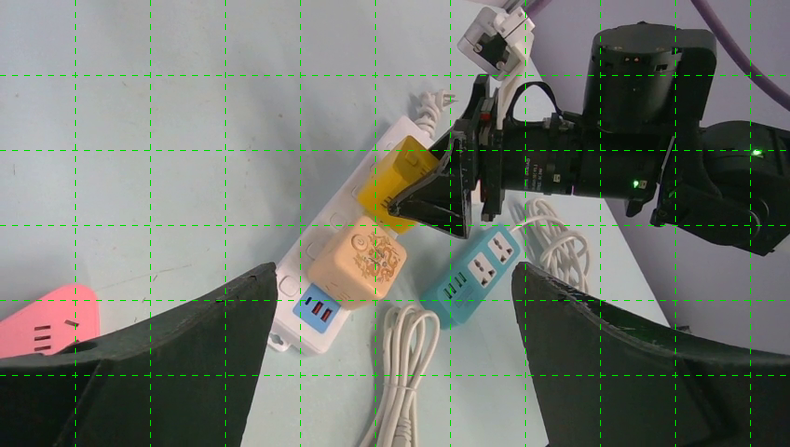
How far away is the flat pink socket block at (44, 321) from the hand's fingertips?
Around 24.7 centimeters.
